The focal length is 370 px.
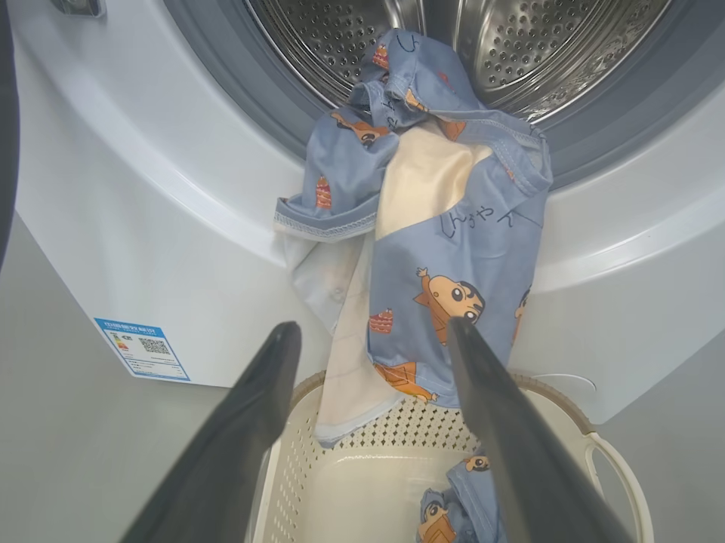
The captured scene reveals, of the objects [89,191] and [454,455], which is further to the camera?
[454,455]

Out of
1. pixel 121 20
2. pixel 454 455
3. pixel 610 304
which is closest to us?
pixel 121 20

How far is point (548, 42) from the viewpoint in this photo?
0.48m

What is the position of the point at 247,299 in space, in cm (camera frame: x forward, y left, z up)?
(31.6, 9.7, -2.4)

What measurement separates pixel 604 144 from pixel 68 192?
36.0 centimetres

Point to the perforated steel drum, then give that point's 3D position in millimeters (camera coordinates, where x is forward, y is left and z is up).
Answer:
(543, 45), at (482, -248, 312)

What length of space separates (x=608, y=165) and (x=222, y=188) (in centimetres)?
25.9

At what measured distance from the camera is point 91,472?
37.0 centimetres

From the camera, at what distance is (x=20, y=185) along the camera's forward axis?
25.7cm

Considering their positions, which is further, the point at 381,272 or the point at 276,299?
the point at 276,299

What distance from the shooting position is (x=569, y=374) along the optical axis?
35.1 centimetres

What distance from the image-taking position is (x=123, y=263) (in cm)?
30.2

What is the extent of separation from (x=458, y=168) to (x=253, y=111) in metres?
0.13

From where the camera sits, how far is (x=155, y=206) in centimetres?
26.0

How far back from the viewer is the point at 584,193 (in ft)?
0.78

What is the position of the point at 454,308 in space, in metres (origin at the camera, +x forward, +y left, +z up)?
(0.218, -0.054, -0.022)

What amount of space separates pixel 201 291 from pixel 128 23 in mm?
193

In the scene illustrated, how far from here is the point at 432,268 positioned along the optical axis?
0.21m
